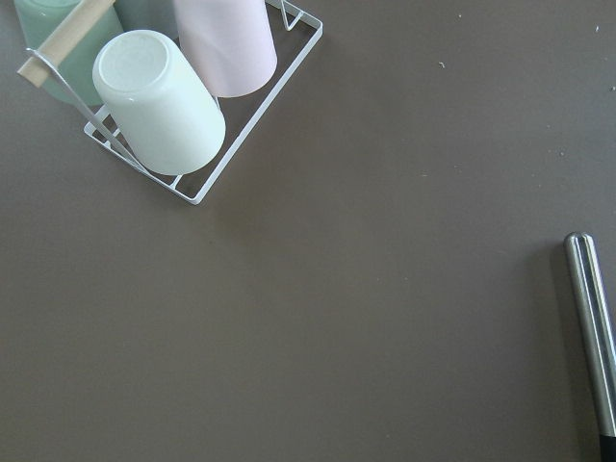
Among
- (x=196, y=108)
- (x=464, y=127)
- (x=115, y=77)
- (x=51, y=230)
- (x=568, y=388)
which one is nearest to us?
(x=115, y=77)

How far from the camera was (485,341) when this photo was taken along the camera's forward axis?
0.398 meters

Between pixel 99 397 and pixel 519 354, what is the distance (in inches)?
14.50

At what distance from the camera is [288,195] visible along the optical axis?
0.430 meters

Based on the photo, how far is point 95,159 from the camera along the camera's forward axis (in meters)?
0.438

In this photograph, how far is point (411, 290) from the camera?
1.341 ft

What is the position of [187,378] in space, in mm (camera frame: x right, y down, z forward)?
(-105, 126, 390)

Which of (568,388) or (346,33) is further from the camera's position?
(346,33)

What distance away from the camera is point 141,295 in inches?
16.01

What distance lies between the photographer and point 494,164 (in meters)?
0.439

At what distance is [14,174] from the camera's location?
1.423ft

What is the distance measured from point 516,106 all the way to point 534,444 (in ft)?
1.042

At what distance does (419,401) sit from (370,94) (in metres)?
0.297

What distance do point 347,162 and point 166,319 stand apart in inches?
8.82

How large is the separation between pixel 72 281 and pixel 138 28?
0.750ft

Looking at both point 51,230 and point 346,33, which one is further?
point 346,33

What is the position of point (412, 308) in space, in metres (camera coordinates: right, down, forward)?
(0.094, 0.068, 0.405)

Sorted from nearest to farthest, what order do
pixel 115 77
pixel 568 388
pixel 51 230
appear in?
pixel 115 77 → pixel 568 388 → pixel 51 230

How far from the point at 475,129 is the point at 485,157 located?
0.101 feet

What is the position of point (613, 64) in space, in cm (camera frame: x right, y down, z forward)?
(32.0, -17.8, 46.6)

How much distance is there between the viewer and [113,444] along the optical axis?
377 mm

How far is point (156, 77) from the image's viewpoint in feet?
0.907
